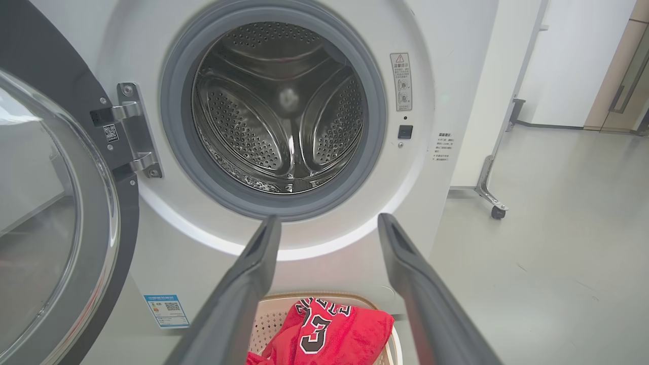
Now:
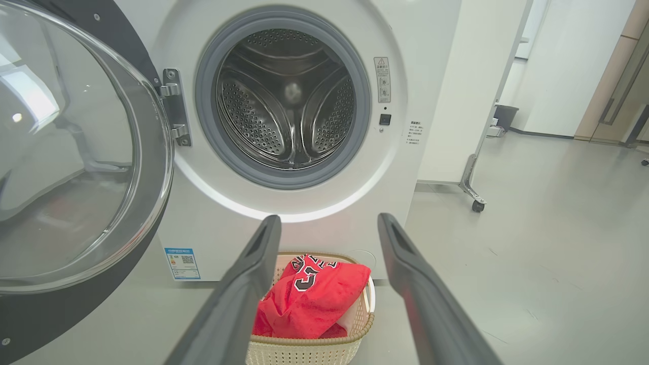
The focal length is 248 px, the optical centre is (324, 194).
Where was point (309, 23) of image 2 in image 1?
[304, 12]
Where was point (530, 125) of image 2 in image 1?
[538, 117]
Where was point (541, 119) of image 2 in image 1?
[549, 111]
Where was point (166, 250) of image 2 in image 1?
[146, 298]
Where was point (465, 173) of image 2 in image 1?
[481, 176]
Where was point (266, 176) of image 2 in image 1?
[260, 207]
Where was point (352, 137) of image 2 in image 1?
[364, 156]
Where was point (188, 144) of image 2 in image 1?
[159, 175]
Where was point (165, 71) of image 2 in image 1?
[119, 86]
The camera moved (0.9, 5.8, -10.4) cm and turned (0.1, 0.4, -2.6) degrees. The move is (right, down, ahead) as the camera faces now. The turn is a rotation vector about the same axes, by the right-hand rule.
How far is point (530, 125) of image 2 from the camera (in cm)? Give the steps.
Match in image 1: (538, 117)
Lens distortion: too large to triangulate
Estimated depth ≈ 266.8 cm
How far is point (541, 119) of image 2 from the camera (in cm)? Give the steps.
Match in image 1: (549, 111)
Lens distortion: too large to triangulate
Estimated depth ≈ 263.6 cm
